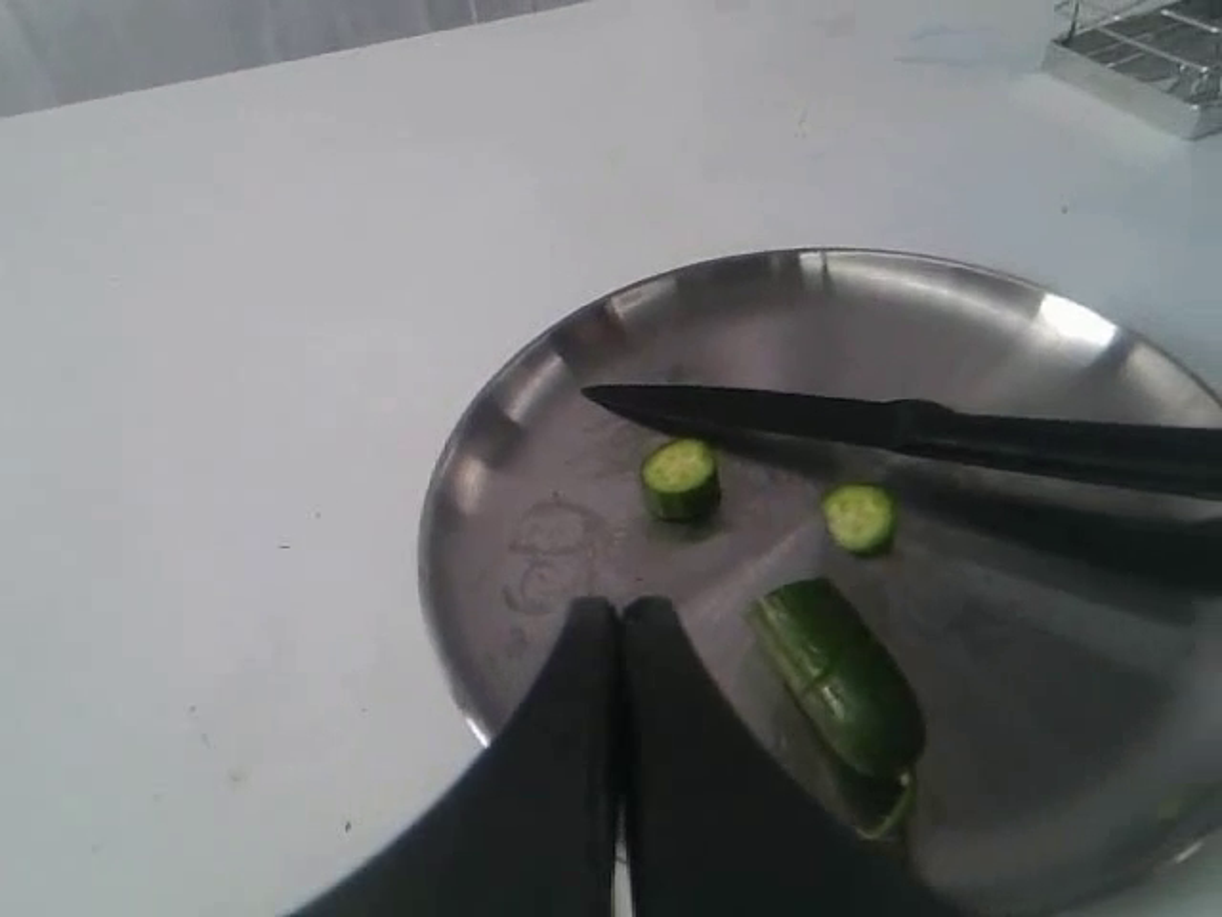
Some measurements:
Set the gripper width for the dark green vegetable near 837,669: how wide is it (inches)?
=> 1.0 inches.
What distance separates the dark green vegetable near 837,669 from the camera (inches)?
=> 9.2 inches.
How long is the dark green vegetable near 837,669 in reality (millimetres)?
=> 55 millimetres.
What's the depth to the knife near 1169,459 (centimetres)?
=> 24.7 centimetres.
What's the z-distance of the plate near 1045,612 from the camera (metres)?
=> 0.258 metres.
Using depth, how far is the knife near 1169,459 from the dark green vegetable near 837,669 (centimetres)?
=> 10.4 centimetres.
